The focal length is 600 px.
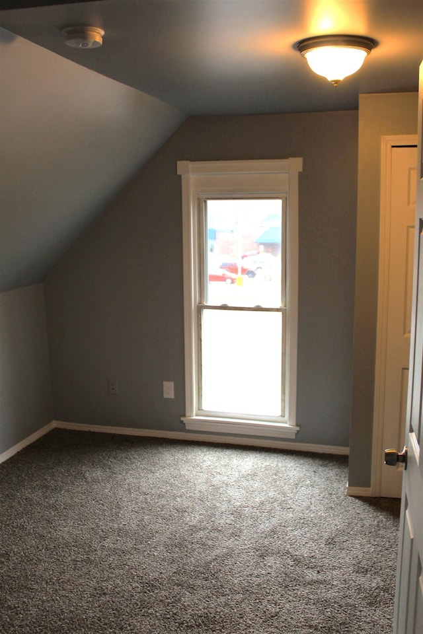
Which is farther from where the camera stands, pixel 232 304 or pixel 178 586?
pixel 232 304

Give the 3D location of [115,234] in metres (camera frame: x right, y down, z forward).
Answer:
(-0.65, -0.56, 4.05)

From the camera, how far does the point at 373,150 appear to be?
10.1 ft

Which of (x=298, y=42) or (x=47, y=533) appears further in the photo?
(x=47, y=533)

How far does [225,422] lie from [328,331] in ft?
3.08

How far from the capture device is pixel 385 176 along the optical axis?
10.0ft

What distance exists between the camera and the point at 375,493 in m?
3.34

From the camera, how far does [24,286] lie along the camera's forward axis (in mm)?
4016

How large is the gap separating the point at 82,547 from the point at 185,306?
170 cm

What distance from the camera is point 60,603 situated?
247 cm

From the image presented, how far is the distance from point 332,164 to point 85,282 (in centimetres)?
183

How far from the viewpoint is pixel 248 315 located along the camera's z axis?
13.1 feet

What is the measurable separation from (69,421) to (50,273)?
3.58 feet

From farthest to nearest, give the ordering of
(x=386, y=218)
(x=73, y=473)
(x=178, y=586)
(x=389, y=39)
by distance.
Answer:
(x=73, y=473) > (x=386, y=218) > (x=178, y=586) > (x=389, y=39)

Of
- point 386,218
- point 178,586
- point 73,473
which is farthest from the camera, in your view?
point 73,473

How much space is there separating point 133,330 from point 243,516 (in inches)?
61.2

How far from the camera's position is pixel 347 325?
376cm

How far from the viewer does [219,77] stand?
2.63m

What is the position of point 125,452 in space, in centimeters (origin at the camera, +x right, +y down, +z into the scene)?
(-56, 89, 395)

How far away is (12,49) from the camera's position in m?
1.97

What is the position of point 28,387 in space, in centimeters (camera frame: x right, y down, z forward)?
(-125, 49, 410)

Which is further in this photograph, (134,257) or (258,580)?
(134,257)

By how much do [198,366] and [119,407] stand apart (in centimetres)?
65
